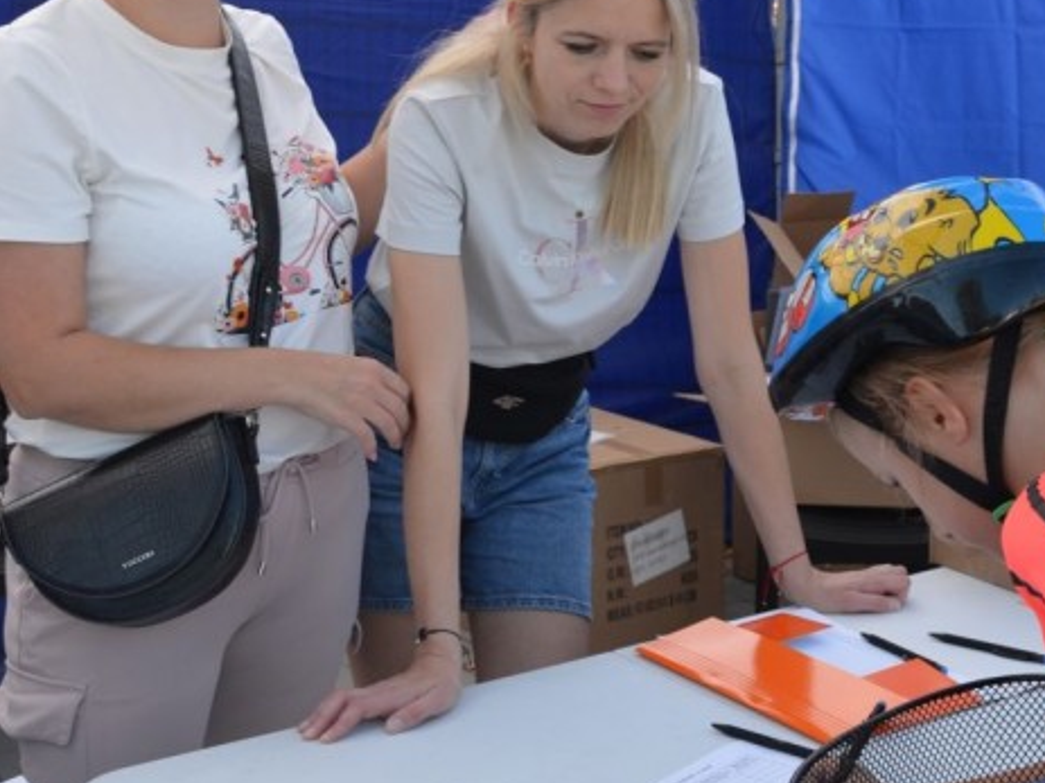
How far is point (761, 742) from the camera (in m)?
1.723
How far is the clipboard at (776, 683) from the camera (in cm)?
189.4
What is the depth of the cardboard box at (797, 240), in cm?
467.6
